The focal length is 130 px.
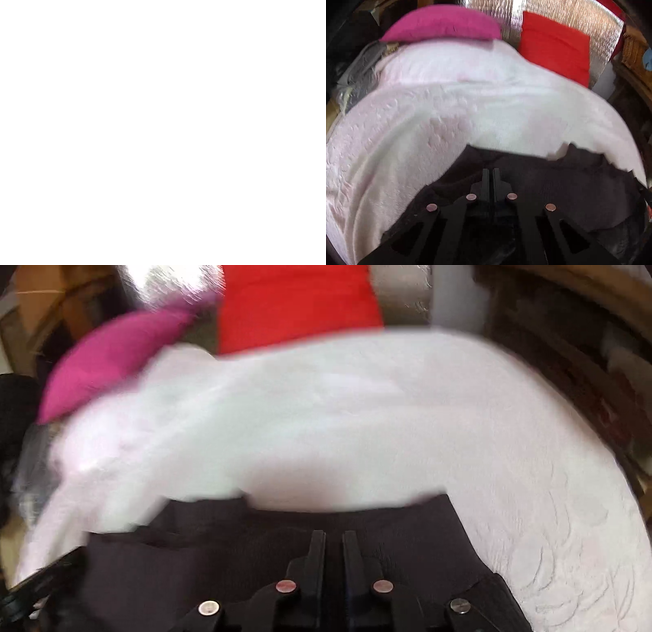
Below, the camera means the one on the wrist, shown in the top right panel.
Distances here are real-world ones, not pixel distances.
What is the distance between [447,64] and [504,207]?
1.099 ft

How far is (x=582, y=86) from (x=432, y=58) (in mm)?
615

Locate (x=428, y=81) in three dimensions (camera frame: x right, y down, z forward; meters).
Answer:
(-0.161, -0.157, 0.283)

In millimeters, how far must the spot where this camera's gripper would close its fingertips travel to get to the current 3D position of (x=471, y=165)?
26

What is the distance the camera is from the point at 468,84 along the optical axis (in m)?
0.263

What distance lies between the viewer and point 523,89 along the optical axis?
27.2 centimetres

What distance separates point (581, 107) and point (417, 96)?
16.26 inches

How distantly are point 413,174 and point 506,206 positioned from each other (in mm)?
122

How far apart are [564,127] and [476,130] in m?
0.171

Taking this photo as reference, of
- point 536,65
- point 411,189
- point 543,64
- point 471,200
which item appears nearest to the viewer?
point 471,200

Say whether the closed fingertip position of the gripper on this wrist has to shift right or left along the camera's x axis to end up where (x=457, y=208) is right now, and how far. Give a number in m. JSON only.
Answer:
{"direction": "left", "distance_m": 0.019}

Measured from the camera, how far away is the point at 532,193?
12.1 centimetres

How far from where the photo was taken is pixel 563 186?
12.7 cm

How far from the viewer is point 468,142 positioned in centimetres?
17.2

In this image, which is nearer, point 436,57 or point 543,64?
point 436,57

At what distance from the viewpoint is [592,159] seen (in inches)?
6.34

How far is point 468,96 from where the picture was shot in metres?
0.233

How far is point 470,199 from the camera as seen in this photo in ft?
0.254

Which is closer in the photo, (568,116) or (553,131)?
(553,131)

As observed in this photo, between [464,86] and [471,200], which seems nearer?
[471,200]

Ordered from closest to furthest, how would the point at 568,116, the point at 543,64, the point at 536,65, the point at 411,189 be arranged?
the point at 411,189 → the point at 568,116 → the point at 536,65 → the point at 543,64

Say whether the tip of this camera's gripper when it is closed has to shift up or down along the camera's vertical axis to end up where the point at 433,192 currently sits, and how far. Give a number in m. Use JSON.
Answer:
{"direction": "down", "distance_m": 0.022}

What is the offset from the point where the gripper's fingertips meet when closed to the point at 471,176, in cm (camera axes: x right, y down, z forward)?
(-1.8, 0.6, 0.2)

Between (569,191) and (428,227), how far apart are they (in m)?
0.155

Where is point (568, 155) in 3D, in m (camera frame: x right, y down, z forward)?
(0.125, 0.023, 0.165)

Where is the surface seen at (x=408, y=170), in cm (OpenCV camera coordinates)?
(-10.2, 3.9, 13.5)

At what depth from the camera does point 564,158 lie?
16.1cm
